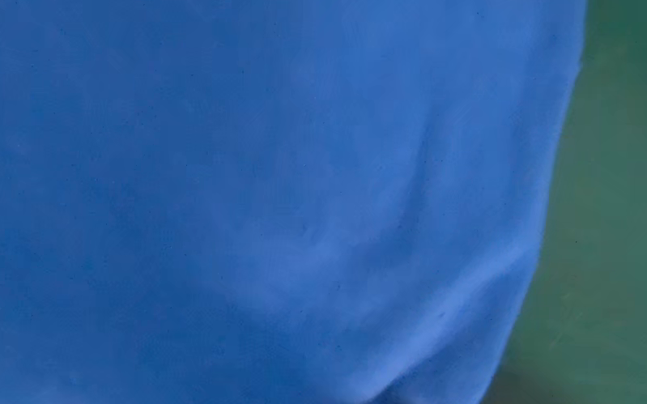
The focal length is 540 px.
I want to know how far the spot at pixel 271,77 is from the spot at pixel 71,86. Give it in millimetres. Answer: 46 mm
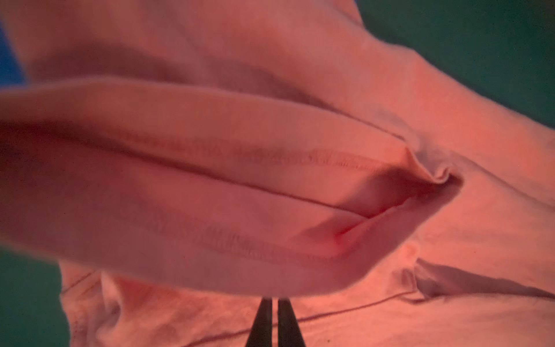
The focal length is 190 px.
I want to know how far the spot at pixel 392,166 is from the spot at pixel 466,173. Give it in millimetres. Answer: 65 mm
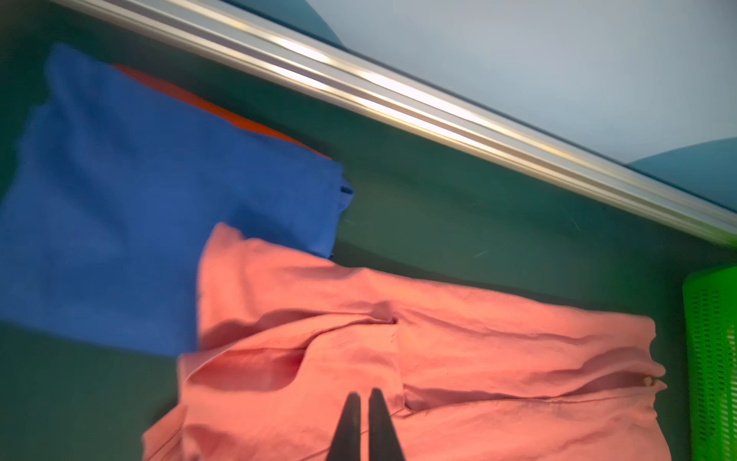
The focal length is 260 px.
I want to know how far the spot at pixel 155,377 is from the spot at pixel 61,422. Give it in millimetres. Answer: 71 mm
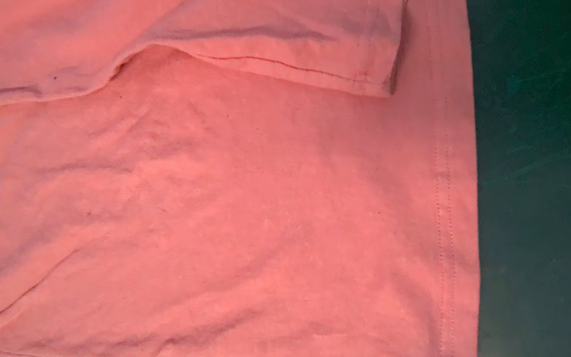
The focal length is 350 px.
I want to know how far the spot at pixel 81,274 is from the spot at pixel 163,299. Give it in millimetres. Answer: 68 mm
